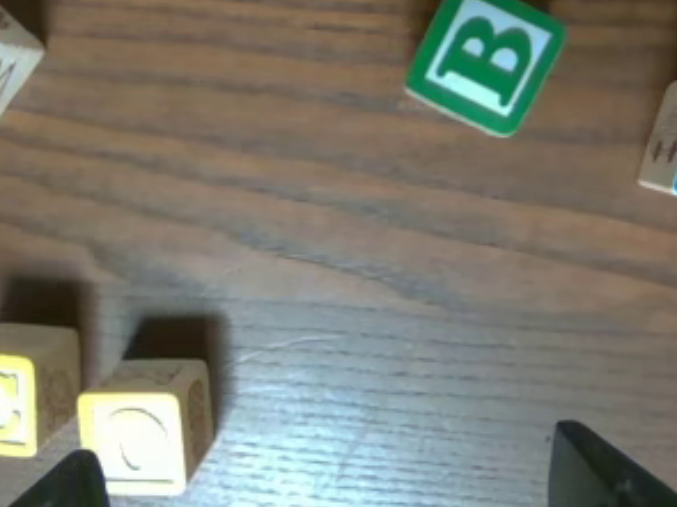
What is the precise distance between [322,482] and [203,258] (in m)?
0.080

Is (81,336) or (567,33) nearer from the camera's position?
(567,33)

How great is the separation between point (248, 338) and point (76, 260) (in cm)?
6.0

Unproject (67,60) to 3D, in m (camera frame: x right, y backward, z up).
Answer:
(-0.082, -0.221, 0.059)

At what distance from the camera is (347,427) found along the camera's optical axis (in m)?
0.231

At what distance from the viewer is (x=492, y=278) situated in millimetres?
219

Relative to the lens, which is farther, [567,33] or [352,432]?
[352,432]

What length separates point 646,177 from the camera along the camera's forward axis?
20.3 cm

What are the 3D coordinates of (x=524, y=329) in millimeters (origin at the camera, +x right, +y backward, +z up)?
(54, -221, -22)

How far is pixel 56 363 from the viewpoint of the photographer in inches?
8.64

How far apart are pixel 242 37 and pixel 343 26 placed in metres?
0.030

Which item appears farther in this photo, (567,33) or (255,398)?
(255,398)

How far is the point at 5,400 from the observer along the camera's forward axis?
20.8 centimetres

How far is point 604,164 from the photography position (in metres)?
0.210

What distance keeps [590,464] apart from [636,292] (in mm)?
145

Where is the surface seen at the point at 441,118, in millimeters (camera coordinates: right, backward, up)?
(29, -213, 39)

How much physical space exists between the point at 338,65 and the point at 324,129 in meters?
0.019

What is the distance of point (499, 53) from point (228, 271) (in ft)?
0.334

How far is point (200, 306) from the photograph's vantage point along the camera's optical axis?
0.229 m

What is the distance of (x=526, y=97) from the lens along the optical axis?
180 millimetres

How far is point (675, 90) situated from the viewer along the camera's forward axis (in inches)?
7.75
